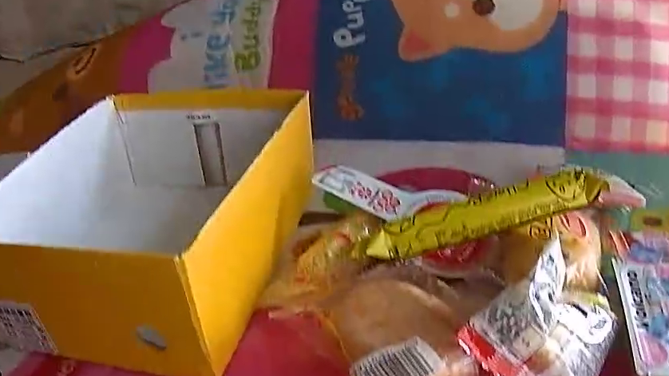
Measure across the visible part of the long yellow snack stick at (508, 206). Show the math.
Real span ≈ 12.9 cm
Opposite edges: (367, 247), (604, 179)
Span in pixels = √((604 − 367)² + (247 − 179)²) = 247 px
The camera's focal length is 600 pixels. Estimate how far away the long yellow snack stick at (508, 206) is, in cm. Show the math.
Depth = focal length × real span / span in pixels = 600 × 12.9 / 247 = 31.3 cm
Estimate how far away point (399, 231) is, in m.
0.307
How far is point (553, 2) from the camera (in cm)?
40.8
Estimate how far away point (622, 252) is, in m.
0.317
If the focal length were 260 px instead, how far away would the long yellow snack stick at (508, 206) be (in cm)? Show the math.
Depth = focal length × real span / span in pixels = 260 × 12.9 / 247 = 13.6 cm
